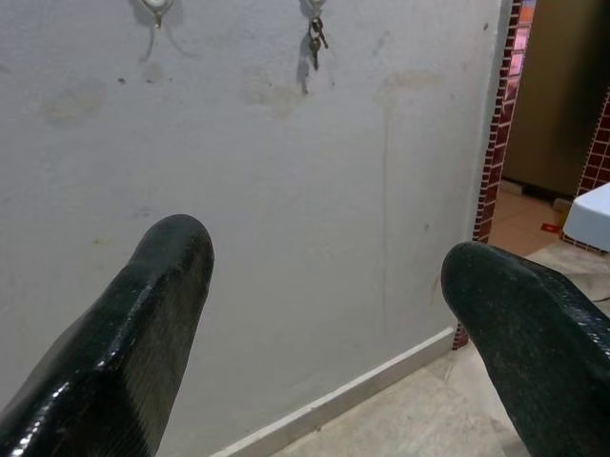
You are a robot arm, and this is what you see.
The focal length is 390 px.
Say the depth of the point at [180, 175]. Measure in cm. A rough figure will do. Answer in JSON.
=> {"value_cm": 57}
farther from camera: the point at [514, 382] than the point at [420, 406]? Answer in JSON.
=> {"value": false}
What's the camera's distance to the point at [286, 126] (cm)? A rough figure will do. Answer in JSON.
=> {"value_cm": 64}
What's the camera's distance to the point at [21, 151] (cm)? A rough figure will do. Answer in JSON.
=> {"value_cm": 46}
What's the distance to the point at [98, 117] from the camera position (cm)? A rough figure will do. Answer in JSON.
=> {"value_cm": 49}
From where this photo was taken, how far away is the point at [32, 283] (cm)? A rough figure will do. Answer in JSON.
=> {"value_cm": 52}
